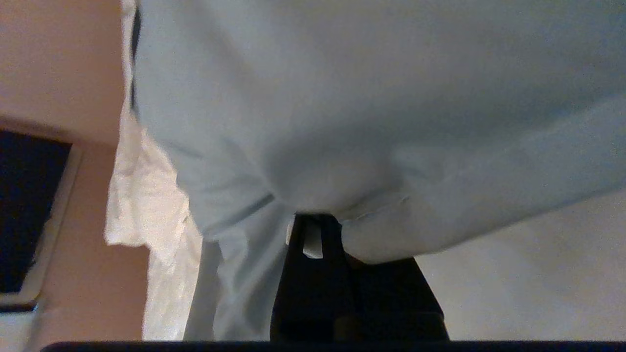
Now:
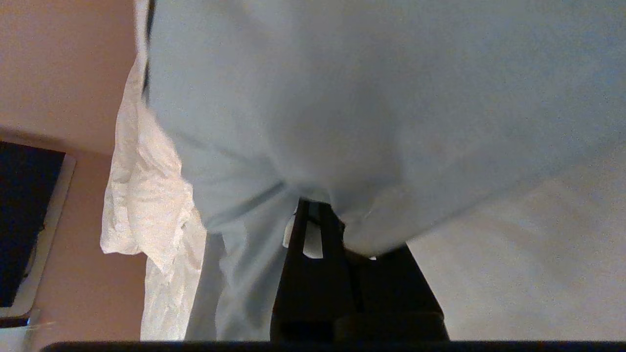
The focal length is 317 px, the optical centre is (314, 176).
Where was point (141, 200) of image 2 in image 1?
[144, 192]
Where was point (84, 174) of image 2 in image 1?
[90, 165]
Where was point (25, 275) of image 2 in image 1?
[33, 263]
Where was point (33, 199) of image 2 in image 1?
[40, 189]
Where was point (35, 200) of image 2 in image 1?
[42, 190]
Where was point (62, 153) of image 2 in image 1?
[69, 144]
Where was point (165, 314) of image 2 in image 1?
[166, 306]
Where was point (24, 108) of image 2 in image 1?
[31, 99]
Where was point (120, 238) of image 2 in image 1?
[123, 230]
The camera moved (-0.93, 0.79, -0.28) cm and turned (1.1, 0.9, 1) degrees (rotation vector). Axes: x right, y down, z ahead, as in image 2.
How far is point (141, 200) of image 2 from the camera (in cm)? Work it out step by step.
Match in image 1: (144, 192)
Lens distortion: small
Without the rotation = (144, 192) rotated by (-1.1, -0.9, -1) degrees = (138, 201)
Parallax in x = 138 - 141 = -3 px, too small to triangulate
Depth ≈ 103.3 cm
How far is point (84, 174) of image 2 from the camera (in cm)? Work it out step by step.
Match in image 1: (90, 165)
Lens distortion: small
Without the rotation = (90, 165) rotated by (-1.1, -0.9, -1) degrees = (82, 175)
Parallax in x = 82 - 84 = -2 px, too small to triangulate
Depth ≈ 238.5 cm
